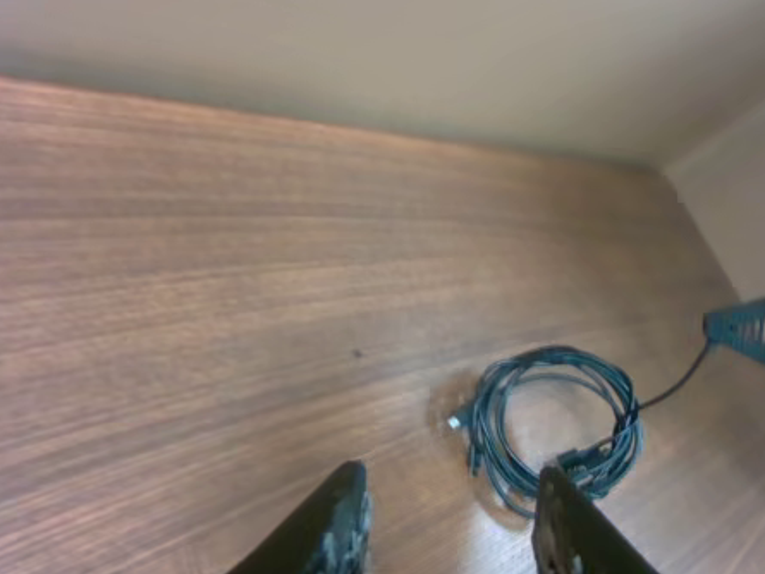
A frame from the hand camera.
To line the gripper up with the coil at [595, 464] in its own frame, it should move 11 cm to the right and 24 cm down.
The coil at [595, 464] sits 37 cm from the gripper's fingertips.
